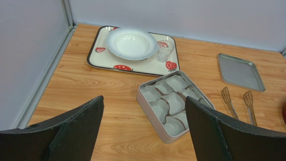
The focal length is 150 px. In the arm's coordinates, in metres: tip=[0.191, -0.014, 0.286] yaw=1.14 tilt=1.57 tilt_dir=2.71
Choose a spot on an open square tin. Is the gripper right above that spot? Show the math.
Open square tin: at (151, 115)
Spot straight below the gripper: (126, 159)
Gap right in the image ≈ 0.058 m
Gap up in the image ≈ 0.110 m
Image right, in the arm's axes = (cos(yaw), sin(yaw)) = (cos(1.14), sin(1.14)) = (0.418, 0.909)
Image up, in the arm's axes = (-sin(yaw), cos(yaw)) = (-0.909, 0.418)
Move = gap right × image right + gap up × image up = 0.058 × (0.418, 0.909) + 0.110 × (-0.909, 0.418) = (-0.076, 0.099) m
New position = tip + move = (0.191, -0.014) + (-0.076, 0.099) = (0.115, 0.085) m
Distance to move = √((-0.076)² + 0.099²) = 0.125 m
Lined up (within 0.02 m)? 0.125 ≥ 0.02, so no
